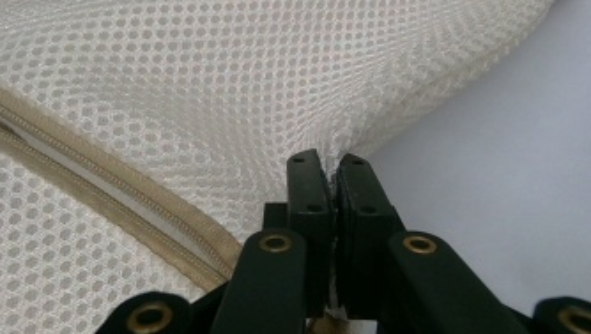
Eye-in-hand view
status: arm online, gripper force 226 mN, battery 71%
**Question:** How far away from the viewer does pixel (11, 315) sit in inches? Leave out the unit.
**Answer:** 4.1

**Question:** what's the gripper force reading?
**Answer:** 226 mN

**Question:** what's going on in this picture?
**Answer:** a black two-fingered gripper is pinching some white mesh fabric that has a beige-edged zipper, over a plain pale surface.

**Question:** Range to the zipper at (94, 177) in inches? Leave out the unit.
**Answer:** 4.9

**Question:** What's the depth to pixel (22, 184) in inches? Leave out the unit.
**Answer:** 4.9

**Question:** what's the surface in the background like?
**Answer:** plain, smooth and pale grey-white

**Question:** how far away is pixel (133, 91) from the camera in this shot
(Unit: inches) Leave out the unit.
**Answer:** 5.6

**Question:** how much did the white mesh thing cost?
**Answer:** can't tell from the photo

